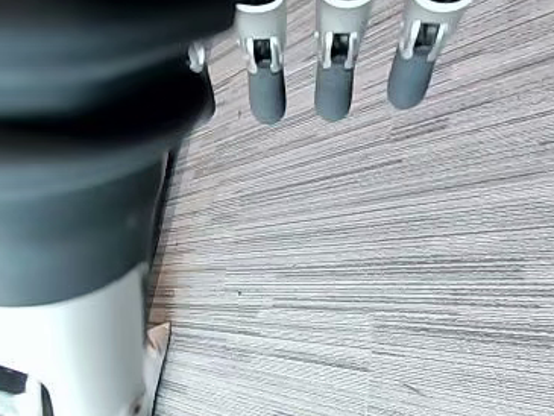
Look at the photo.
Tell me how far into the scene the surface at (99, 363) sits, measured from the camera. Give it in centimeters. 8.9 centimeters.
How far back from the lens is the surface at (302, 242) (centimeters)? 101.4 centimeters.
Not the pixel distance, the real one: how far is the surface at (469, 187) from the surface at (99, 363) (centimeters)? 78.0 centimeters.
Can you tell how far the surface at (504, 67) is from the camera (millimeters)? 812 millimeters.
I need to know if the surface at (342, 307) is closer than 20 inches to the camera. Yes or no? No.
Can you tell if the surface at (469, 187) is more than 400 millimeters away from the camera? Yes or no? Yes.
